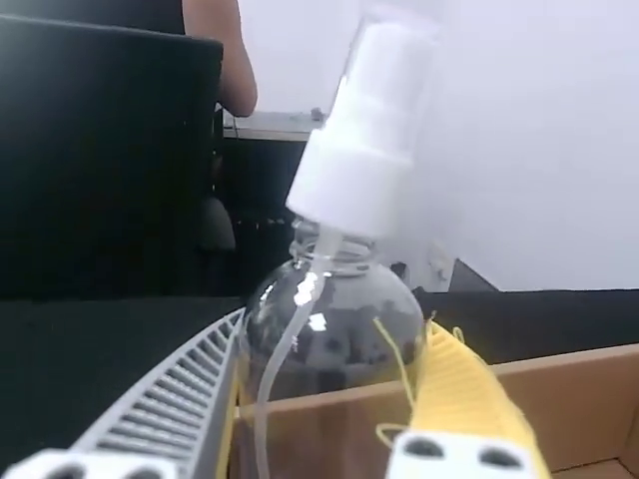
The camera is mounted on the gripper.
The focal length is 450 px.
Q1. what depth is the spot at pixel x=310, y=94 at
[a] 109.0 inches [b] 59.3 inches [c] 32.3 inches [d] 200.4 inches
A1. [b] 59.3 inches

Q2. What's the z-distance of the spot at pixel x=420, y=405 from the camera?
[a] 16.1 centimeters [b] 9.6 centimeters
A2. [b] 9.6 centimeters

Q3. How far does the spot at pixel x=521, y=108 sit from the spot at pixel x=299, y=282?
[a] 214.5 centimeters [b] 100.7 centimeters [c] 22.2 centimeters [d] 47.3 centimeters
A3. [b] 100.7 centimeters

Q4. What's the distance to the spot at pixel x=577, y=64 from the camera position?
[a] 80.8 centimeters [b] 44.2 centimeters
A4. [a] 80.8 centimeters

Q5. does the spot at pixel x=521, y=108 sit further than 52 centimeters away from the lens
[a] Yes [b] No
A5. [a] Yes

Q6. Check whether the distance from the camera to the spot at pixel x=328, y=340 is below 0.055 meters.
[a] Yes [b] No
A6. [b] No

